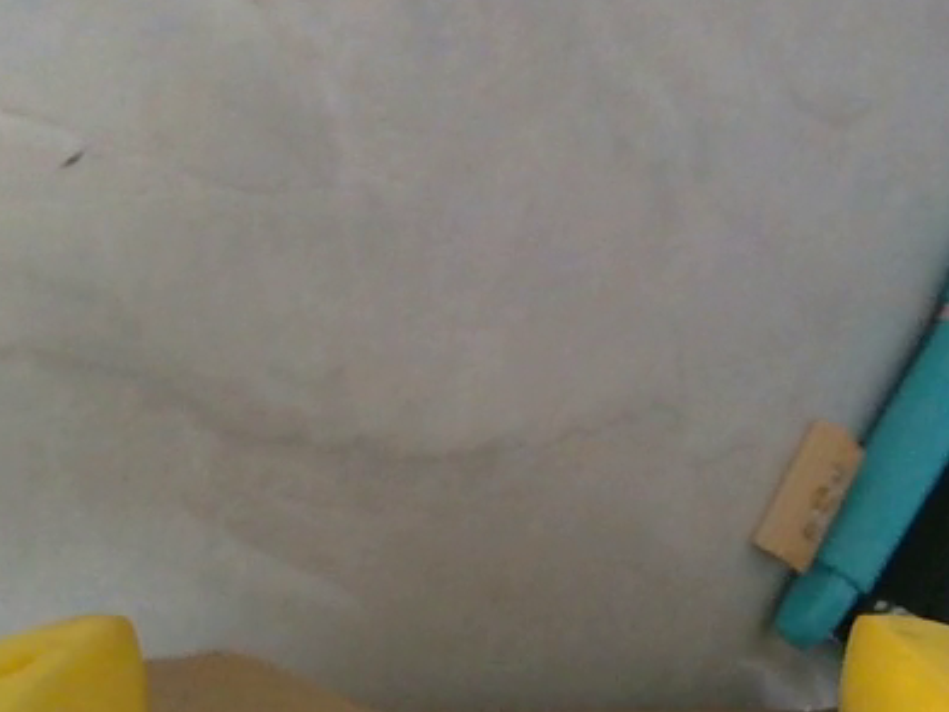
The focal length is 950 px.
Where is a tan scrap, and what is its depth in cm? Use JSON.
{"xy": [807, 495], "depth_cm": 40.5}
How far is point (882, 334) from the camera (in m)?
0.432
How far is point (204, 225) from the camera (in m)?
0.203
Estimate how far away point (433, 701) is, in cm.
29.0
